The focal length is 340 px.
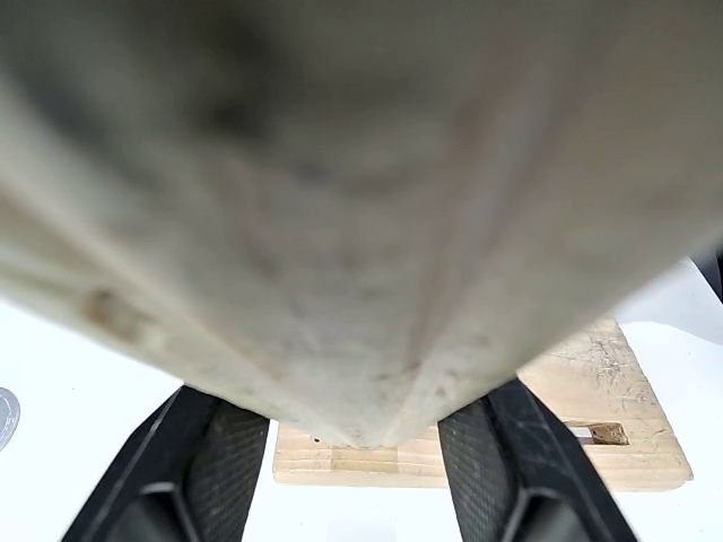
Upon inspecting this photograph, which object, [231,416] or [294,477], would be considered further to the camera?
[294,477]

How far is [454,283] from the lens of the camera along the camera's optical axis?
46mm

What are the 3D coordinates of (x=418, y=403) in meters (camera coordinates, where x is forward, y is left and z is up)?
(0.071, -0.012, -0.023)

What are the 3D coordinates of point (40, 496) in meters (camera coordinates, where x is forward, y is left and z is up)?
(0.184, 0.177, -0.110)

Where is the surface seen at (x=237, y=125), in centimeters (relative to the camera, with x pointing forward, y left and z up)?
(3.5, 1.3, 1.7)

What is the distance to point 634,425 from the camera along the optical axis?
0.19 metres

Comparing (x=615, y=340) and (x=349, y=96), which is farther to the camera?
(x=615, y=340)

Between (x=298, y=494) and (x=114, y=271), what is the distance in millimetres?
188

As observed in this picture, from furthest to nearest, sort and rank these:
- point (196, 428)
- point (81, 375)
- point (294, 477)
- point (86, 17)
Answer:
1. point (81, 375)
2. point (294, 477)
3. point (196, 428)
4. point (86, 17)

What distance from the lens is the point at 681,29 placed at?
3.0 centimetres

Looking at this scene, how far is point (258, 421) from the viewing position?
77mm

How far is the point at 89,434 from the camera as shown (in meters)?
0.20

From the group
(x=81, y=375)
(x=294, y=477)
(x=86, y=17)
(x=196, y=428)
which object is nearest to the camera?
(x=86, y=17)

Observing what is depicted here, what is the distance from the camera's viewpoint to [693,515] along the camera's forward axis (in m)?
0.21

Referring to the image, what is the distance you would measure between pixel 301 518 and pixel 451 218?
0.20 meters

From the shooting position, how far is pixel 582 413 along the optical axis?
0.654 ft

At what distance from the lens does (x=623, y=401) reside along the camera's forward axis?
203 millimetres

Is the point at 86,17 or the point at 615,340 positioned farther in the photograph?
the point at 615,340

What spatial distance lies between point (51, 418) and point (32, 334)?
68mm

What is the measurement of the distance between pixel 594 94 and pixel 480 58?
0.039 feet

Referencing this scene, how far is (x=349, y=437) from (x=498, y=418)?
4.1cm

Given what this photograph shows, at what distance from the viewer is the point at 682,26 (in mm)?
30
